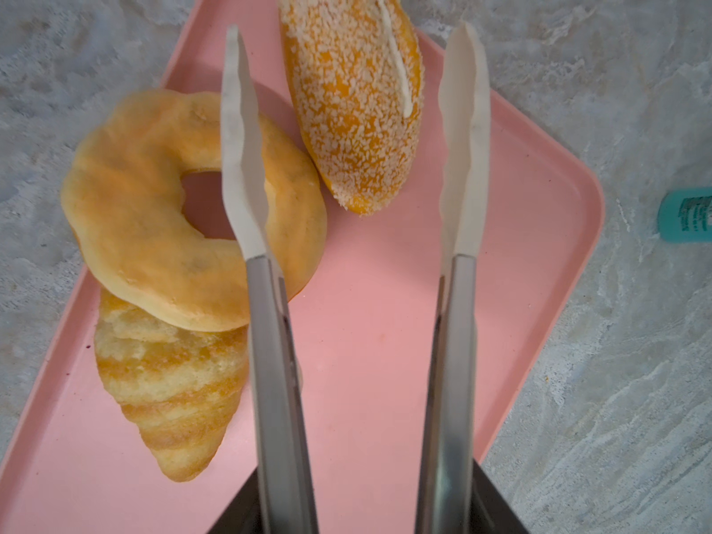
[request] does the spot at (x=229, y=418) exceed 30 centimetres in distance from the camera
Write 1 for yes and 0 for no.
[reply] 0
[request] I want to know how far the spot at (x=236, y=504) is from the spot at (x=229, y=418). No need to be exact.
[reply] about 12 centimetres
[request] What depth would a depth sensor at the camera report for the pink tray @ (x=370, y=370)? No need to be exact.
[reply] about 20 centimetres
